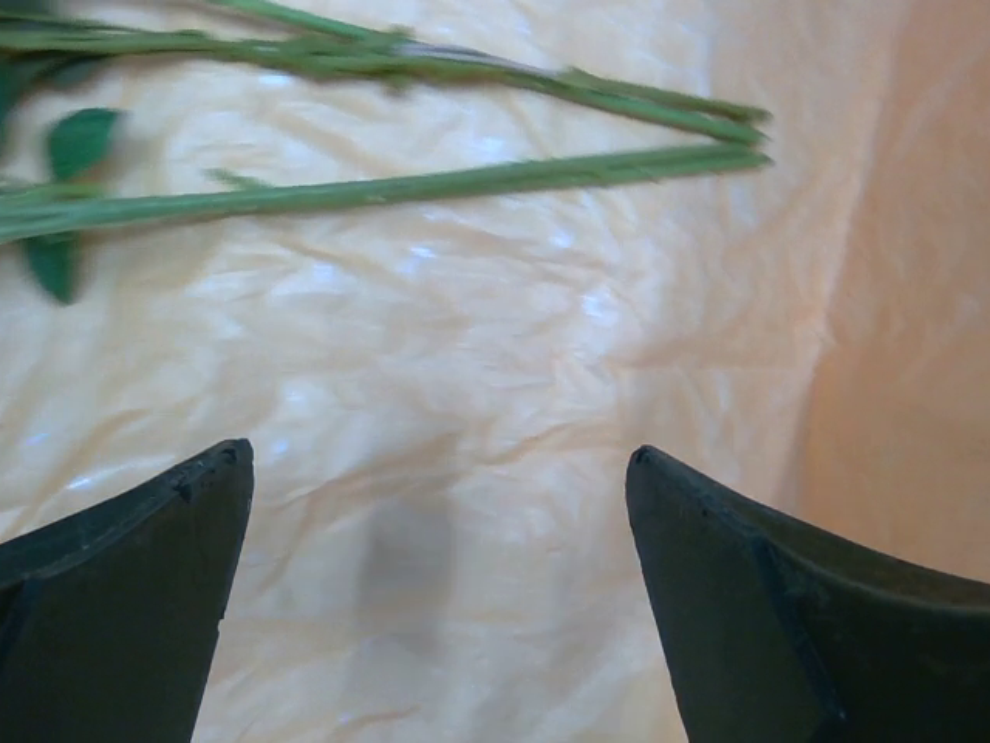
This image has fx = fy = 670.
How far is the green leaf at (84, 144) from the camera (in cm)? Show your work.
True size ≈ 1.9 cm
Endpoints: (84, 110), (84, 172)
Size in pixels = 172 - 110 = 62 px
Distance from the camera = focal length · true size / size in pixels = 670 · 1.9 / 62 = 20.5 cm
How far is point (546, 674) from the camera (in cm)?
24.9
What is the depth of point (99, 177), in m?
0.206
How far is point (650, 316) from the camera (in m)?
0.242
